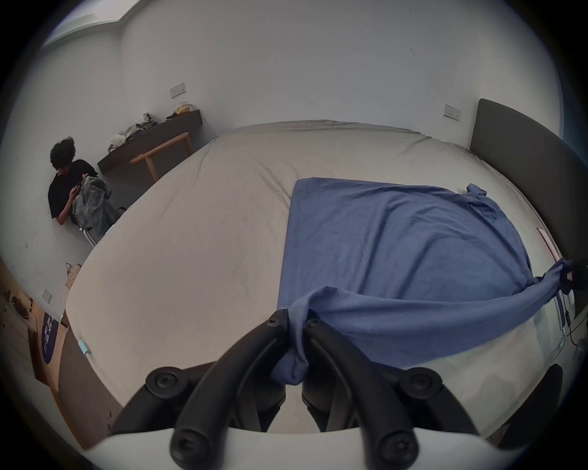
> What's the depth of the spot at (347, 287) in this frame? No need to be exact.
9 in
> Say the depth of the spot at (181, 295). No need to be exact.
9 in
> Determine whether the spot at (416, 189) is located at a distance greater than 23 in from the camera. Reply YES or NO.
NO
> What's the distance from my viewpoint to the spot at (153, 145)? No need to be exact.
29 in
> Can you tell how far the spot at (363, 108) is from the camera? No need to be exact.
37 in
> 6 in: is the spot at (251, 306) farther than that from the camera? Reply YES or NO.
YES
